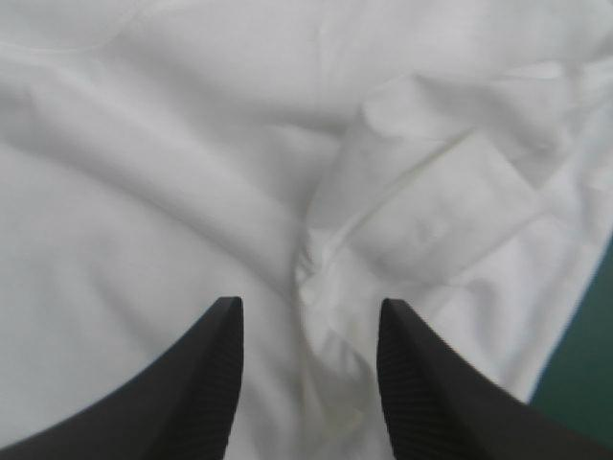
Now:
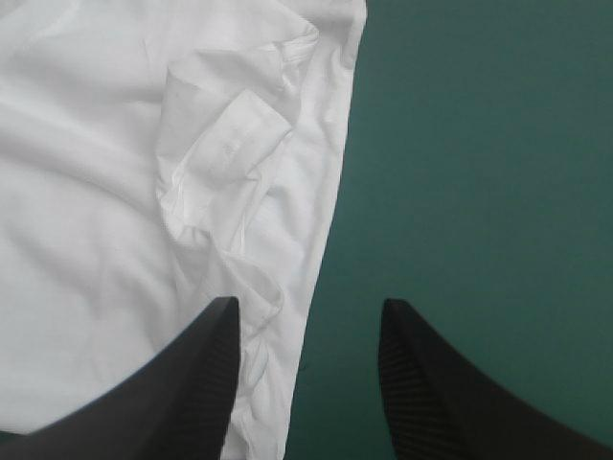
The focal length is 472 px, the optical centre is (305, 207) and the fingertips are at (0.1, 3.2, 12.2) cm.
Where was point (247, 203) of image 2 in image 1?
[433, 313]
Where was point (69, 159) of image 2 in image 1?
[179, 197]
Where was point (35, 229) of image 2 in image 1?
[127, 284]
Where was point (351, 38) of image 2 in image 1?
out of view
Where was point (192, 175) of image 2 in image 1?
[353, 252]
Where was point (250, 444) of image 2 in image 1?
out of view
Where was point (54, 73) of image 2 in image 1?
[172, 67]
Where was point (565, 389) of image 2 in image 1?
out of view
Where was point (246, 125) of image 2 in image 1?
[466, 198]
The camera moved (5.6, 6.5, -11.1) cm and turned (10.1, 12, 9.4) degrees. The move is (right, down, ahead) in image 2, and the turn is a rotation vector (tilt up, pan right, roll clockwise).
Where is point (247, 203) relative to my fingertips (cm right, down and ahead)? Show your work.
Same point in image 1: (433, 313)
Lens distortion: small
With the camera's turn undone = (433, 313) rotated by (-10.1, -12, -9.4) degrees = (358, 384)
Shift in y = 384 - 203 = 181 px
Pixels from centre = 384 - 207 = 177 px
Depth = (focal length * move down - pixels from centre * move ahead) / shift = (472 * 6.5 - 177 * (-11.1)) / 181 = (3068 - (-1964.7)) / 181 = 5032.7 / 181 = 27.8 cm
Right of the camera = (x - centre x) * depth / focal length = (247 - 305) * 27.8 / 472 = -3.4 cm
Down from the camera = (y - centre y) * depth / focal length = (203 - 207) * 27.8 / 472 = -0.2 cm
From the fingertips = (right, down, depth) - fingertips = (-3.4, -0.2, 27.8) - (0.1, 3.2, 12.2) = (-3.5, -3.4, 15.6) cm
If I closed now, would that point be between the fingertips? no
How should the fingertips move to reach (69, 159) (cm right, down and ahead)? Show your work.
Same point in image 1: (179, 197)
Lens distortion: small
With the camera's turn undone = (179, 197) rotated by (-10.1, -12, -9.4) degrees = (69, 315)
Shift in y = 315 - 159 = 156 px
Pixels from centre = 315 - 207 = 108 px
Depth = (focal length * move down - pixels from centre * move ahead) / shift = (472 * 6.5 - 108 * (-11.1)) / 156 = (3068 - (-1198.8)) / 156 = 4266.8 / 156 = 27.4 cm
Right of the camera = (x - centre x) * depth / focal length = (69 - 305) * 27.4 / 472 = -13.7 cm
Down from the camera = (y - centre y) * depth / focal length = (159 - 207) * 27.4 / 472 = -2.8 cm
From the fingertips = (right, down, depth) - fingertips = (-13.7, -2.8, 27.4) - (0.1, 3.2, 12.2) = (-13.8, -6.0, 15.2) cm
If I closed now, would that point be between the fingertips? no
